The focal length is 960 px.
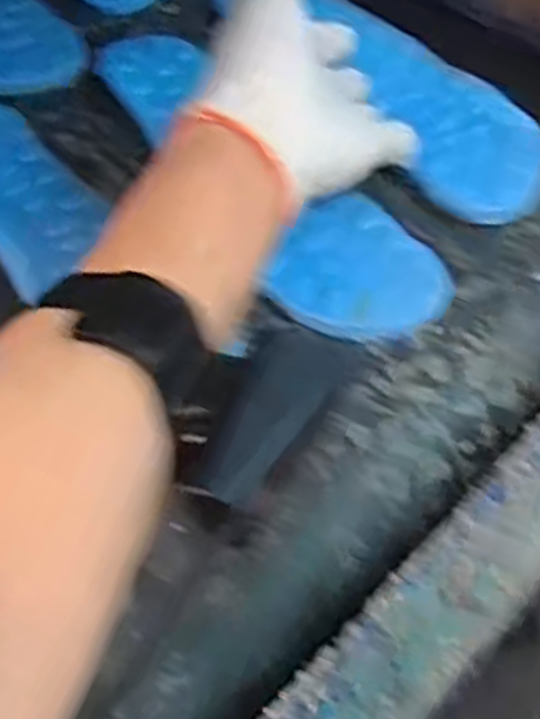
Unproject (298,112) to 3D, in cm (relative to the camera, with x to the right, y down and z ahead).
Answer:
(1.2, -10.2, 40.1)

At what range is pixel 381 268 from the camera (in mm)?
494

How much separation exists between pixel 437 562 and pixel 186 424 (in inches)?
5.92

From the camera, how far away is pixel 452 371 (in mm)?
468

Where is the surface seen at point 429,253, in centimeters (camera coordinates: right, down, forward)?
(8.3, -5.5, 50.1)

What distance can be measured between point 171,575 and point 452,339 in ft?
0.608

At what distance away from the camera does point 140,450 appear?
0.972 ft

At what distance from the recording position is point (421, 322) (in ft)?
1.584

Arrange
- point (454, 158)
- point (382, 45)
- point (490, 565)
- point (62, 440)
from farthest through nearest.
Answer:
1. point (382, 45)
2. point (454, 158)
3. point (490, 565)
4. point (62, 440)

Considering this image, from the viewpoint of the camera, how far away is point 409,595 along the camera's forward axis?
395mm

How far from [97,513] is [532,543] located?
0.686 ft

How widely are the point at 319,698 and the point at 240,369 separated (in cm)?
13.6

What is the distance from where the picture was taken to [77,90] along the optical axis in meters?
0.578

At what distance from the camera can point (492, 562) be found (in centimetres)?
40.3

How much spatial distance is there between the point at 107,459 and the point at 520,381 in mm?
256

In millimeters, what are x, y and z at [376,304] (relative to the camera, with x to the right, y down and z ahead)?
(54, -27, 484)

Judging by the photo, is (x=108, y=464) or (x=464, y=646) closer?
(x=108, y=464)

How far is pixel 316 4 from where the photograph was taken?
58.1cm

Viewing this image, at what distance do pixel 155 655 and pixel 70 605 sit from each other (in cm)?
13.1

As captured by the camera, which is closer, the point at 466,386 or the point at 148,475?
the point at 148,475

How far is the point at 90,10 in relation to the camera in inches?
25.00

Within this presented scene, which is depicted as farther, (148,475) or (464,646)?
(464,646)

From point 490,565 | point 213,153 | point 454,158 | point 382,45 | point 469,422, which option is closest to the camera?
point 213,153
